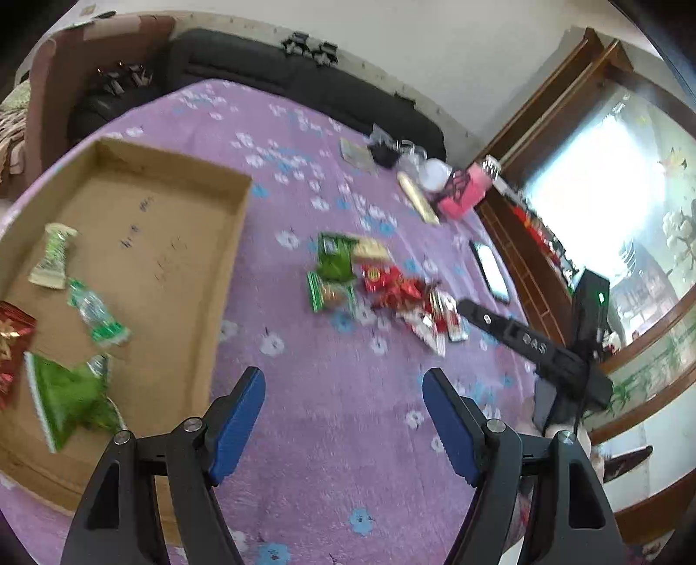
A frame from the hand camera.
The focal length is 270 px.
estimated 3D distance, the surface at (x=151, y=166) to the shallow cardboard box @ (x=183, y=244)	11.1 centimetres
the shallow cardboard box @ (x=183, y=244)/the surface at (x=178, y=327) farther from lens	the shallow cardboard box @ (x=183, y=244)
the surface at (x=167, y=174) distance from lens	21.0 centimetres
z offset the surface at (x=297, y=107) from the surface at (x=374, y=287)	26.9 centimetres
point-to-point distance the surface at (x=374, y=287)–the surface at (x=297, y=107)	57.0 centimetres
